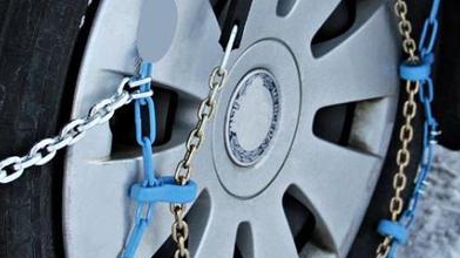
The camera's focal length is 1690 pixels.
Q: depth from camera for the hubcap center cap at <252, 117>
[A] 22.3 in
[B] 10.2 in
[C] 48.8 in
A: C
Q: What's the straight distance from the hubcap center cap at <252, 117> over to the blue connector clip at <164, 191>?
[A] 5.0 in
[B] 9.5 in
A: A
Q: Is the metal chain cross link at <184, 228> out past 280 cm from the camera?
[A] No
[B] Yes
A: A
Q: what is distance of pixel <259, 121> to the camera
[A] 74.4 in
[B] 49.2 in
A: B
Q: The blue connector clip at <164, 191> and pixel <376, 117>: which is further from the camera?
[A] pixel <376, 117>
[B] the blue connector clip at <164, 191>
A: A
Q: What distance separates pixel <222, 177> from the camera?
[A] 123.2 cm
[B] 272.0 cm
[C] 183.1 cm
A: A
